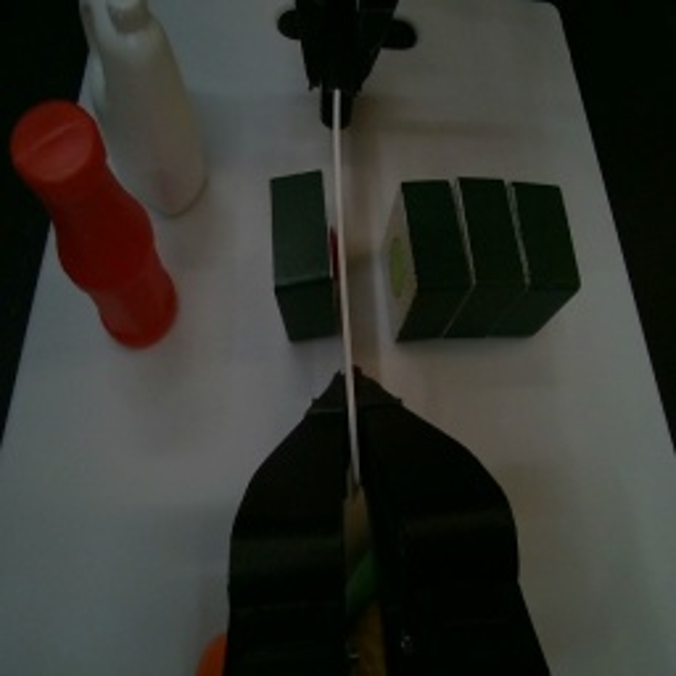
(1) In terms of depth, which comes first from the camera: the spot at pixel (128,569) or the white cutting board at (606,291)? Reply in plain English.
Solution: Comparing the spot at pixel (128,569) and the white cutting board at (606,291), the smaller distance from the camera belongs to the spot at pixel (128,569).
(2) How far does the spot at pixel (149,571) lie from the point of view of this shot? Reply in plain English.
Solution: The camera depth at the spot at pixel (149,571) is 16.1 centimeters.
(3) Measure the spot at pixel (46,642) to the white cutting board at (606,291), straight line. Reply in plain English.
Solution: The white cutting board at (606,291) lies at a distance from the spot at pixel (46,642) of about 27.0 centimeters.
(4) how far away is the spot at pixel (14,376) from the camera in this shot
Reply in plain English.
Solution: The spot at pixel (14,376) sits 17.4 centimeters from the camera.
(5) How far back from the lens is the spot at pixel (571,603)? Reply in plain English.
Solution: The depth of the spot at pixel (571,603) is 17.4 centimeters.
